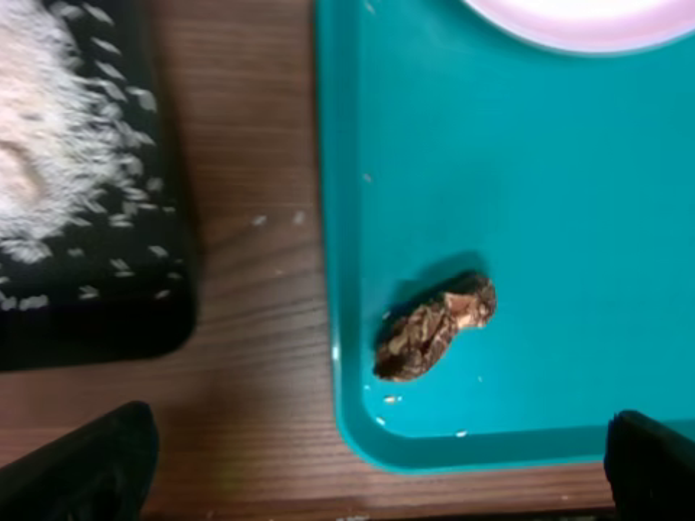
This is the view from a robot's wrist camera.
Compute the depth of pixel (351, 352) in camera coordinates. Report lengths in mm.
246 mm
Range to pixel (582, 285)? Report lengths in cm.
24.0 cm
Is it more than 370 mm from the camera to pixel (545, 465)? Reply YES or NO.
NO
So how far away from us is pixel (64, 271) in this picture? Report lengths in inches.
9.1 in
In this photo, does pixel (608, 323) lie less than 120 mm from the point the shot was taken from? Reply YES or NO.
NO
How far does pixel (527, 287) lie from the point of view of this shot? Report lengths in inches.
9.4 in
